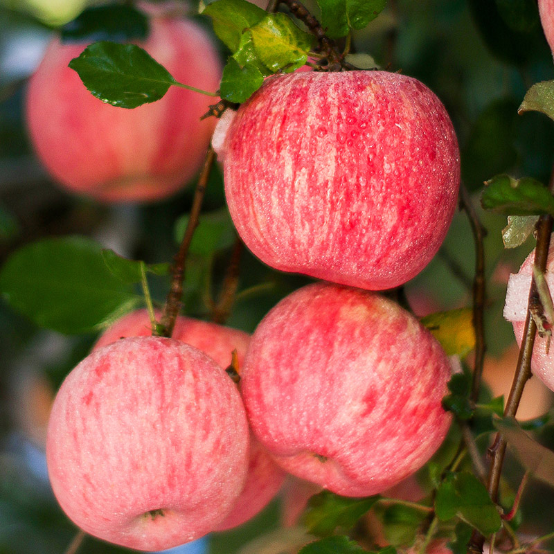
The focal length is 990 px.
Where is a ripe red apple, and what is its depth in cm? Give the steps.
Location: (343, 175)
Edge pixels: (218, 148), (455, 198)
Apparent size = sqrt((455 - 218)^2 + (198 - 148)^2) = 242 px
True size: about 8.4 cm
Depth = focal length * true size / apparent size = 990 * 8.4 / 242 = 34.4 cm
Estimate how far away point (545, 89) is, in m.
0.34
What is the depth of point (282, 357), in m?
0.37
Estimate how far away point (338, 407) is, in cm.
35.5
